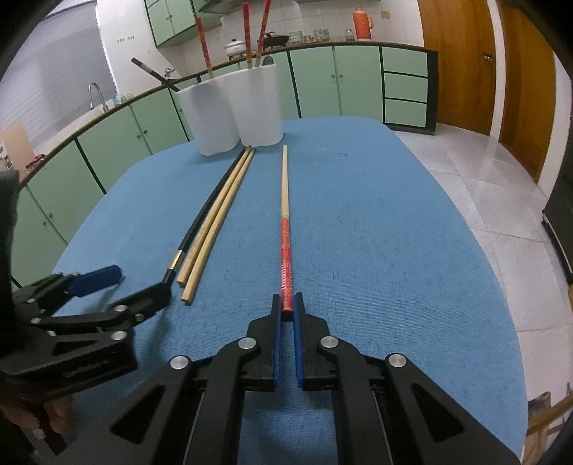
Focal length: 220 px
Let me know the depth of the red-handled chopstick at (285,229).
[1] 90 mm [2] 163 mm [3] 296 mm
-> 2
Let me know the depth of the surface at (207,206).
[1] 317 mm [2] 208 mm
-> 2
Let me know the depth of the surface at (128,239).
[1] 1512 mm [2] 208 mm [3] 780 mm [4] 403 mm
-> 2
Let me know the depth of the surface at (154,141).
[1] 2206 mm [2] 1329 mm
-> 2
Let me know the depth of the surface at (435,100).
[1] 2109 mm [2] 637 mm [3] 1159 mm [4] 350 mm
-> 3
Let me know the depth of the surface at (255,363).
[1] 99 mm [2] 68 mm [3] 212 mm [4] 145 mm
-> 2
